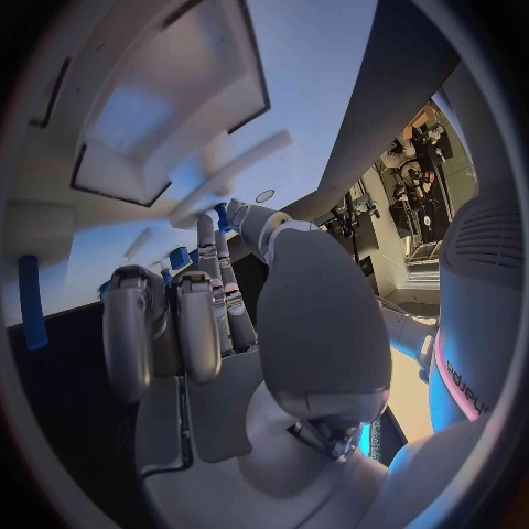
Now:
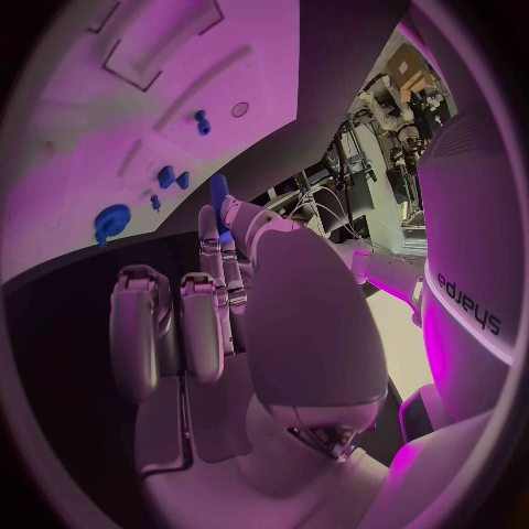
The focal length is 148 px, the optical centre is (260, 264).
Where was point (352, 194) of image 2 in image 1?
[358, 238]
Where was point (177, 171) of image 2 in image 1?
[190, 249]
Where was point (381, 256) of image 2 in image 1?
[391, 312]
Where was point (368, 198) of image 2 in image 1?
[373, 239]
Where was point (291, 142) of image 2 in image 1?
[306, 205]
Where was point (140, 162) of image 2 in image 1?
[149, 248]
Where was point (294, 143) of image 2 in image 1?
[309, 205]
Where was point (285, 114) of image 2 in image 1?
[307, 188]
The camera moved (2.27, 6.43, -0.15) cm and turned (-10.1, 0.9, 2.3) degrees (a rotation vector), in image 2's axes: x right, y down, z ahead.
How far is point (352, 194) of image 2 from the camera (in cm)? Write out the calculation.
In image 1: (358, 238)
Lens distortion: too large to triangulate
Estimated depth ~ 124.9 cm
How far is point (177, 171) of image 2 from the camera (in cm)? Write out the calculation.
In image 1: (190, 249)
Lens distortion: too large to triangulate
Estimated depth ~ 18.3 cm
